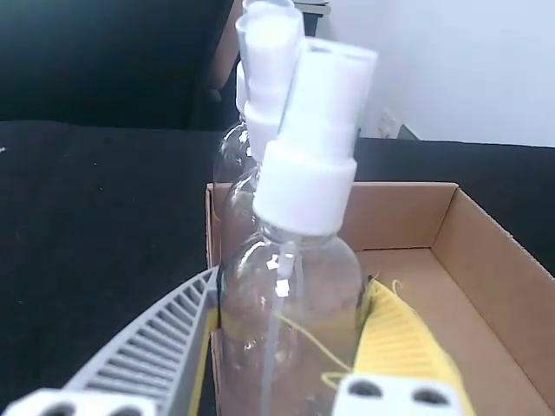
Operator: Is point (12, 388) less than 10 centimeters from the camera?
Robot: no
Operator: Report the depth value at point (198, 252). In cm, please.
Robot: 26.0 centimeters
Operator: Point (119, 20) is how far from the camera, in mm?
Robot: 540 millimeters
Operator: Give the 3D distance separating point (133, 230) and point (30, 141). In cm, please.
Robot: 15.9 centimeters
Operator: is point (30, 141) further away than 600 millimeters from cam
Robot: no
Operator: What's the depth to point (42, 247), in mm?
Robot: 247 millimeters
